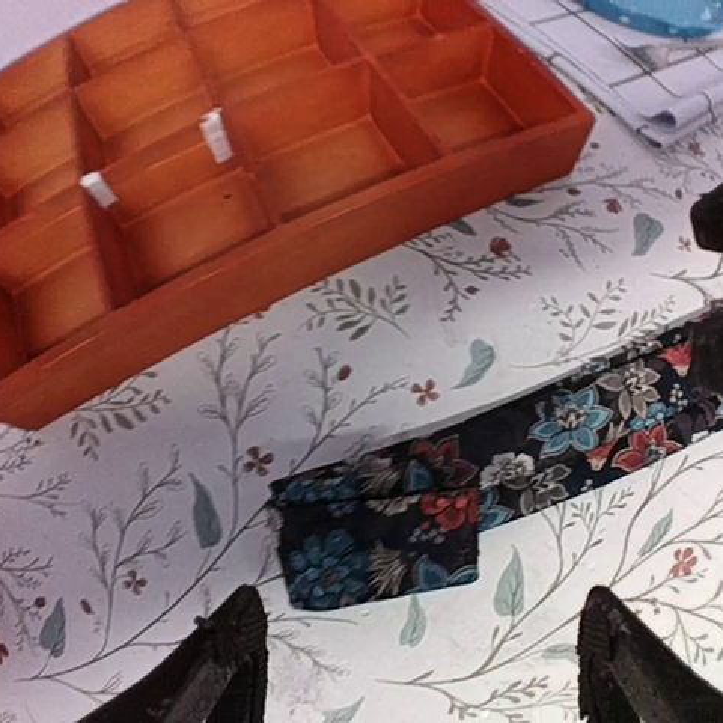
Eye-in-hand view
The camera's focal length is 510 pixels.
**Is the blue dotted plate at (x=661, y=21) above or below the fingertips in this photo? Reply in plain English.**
In the photo, the blue dotted plate at (x=661, y=21) is above the fingertips.

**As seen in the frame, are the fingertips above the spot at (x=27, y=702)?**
Yes.

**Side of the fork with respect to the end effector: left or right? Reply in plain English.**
For the fork, it's right.

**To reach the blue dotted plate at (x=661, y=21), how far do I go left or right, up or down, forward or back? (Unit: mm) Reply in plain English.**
You'd move 189 millimetres right, 188 millimetres up and 339 millimetres forward.

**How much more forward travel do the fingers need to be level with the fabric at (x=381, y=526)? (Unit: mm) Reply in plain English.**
Roughly 70 millimetres ahead of the tips.

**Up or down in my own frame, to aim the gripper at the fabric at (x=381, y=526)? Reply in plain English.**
In the end effector's frame, the vertical direction toward the fabric at (x=381, y=526) is down.

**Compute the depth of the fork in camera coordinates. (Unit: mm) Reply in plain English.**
It's about 325 millimetres away.

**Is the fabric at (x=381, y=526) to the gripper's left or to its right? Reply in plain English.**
That's left.

